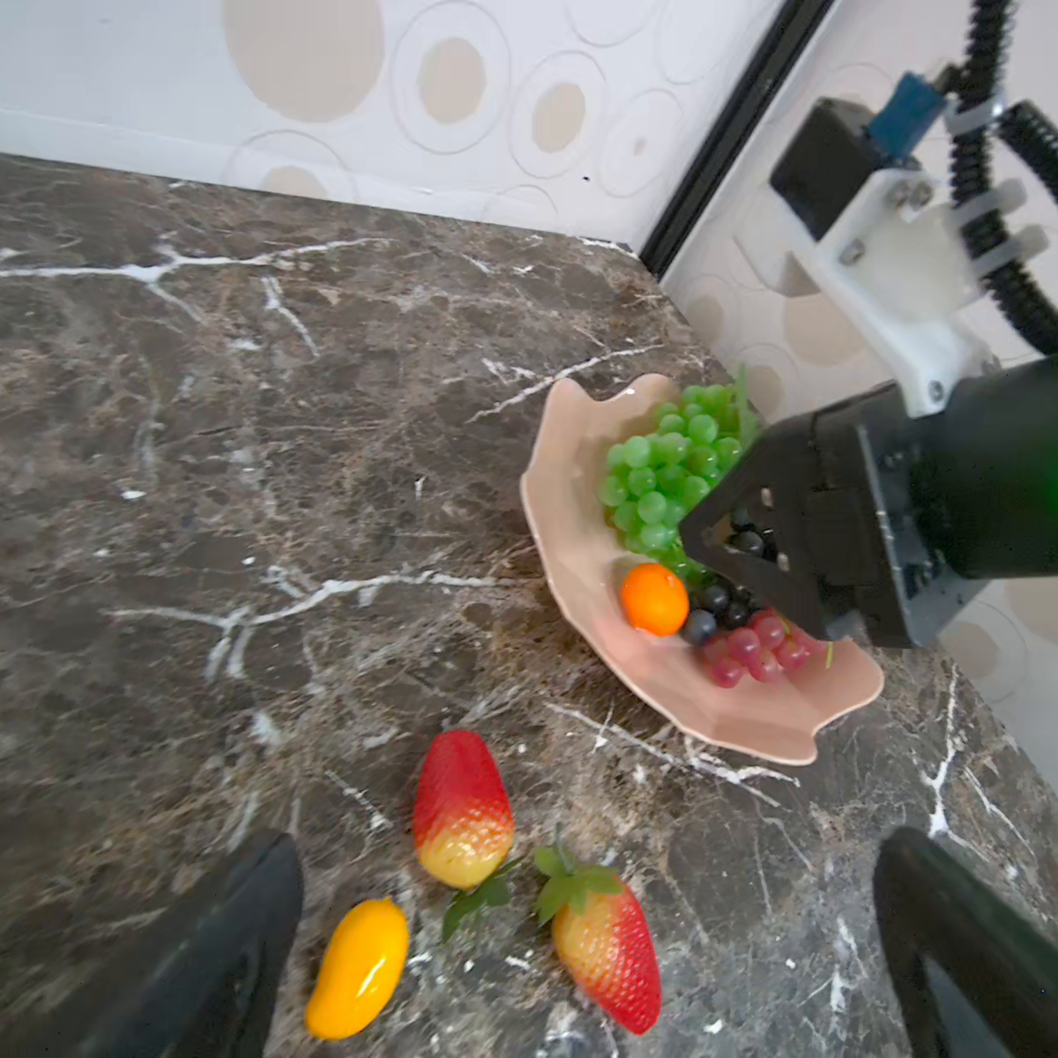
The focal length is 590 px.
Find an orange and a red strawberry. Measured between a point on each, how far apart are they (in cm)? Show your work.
Orange: at (653, 592), depth ≈ 35.6 cm
Red strawberry: at (465, 821), depth ≈ 23.2 cm
Offset across the image ≈ 11.3 cm
Depth offset = 35.6 - 23.2 = 12.4 cm
Distance = sqrt(offset across the image^2 + depth offset^2) = sqrt(11.3^2 + 12.4^2) = 16.8 cm
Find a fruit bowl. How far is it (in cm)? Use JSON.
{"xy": [764, 721], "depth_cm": 32.9}
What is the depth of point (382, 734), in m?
0.267
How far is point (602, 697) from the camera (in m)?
0.334
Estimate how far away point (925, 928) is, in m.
0.082
